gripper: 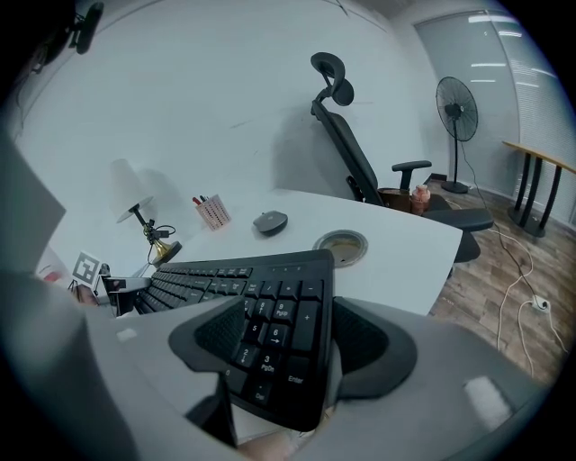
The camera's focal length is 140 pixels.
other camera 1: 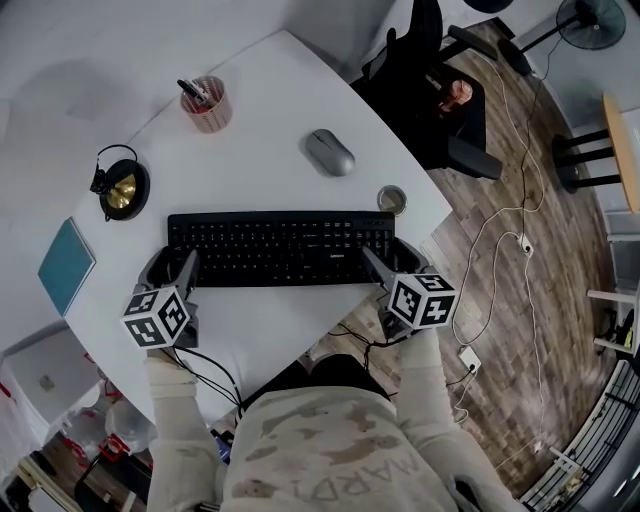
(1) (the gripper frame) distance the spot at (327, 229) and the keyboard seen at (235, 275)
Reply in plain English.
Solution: About 5.9 in apart.
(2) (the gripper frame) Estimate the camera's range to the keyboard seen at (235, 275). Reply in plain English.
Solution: Roughly 5.1 in.
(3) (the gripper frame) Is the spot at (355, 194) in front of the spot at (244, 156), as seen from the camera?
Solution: no
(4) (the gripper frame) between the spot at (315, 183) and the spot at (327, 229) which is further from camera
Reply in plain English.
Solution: The spot at (315, 183) is further.
